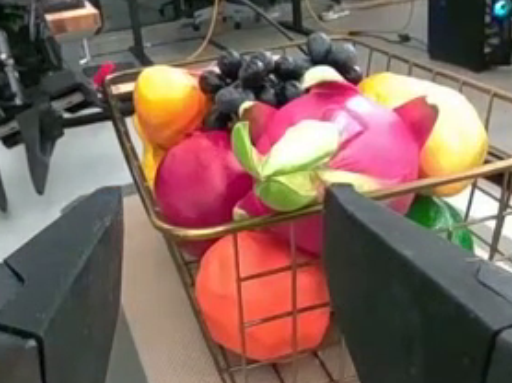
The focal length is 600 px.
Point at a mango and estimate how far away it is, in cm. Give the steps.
Location: (172, 104)
Edges: (137, 119), (198, 86)
Span in the image = √((198 - 137)² + (119 - 86)²) = 69 px
Physical span ≈ 4.8 cm
Distance from the camera = focal length × physical span / span in the image = 600 × 4.8 / 69 = 41.7 cm
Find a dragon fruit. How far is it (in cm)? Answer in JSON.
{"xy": [332, 139], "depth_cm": 27.3}
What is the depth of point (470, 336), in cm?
6.2
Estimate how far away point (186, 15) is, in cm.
487.6
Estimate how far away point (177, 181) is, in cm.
35.8
